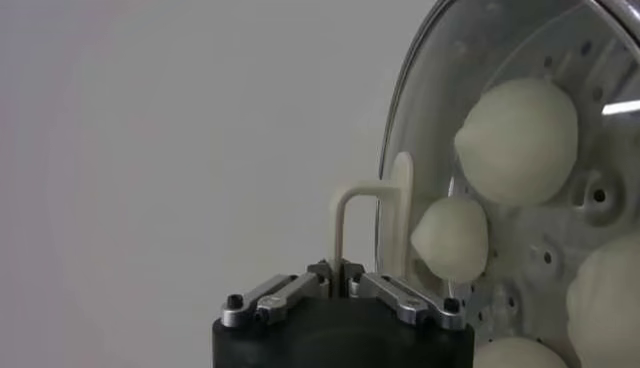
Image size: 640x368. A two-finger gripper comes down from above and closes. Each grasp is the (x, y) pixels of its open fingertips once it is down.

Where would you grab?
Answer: [[507, 215], [516, 72]]

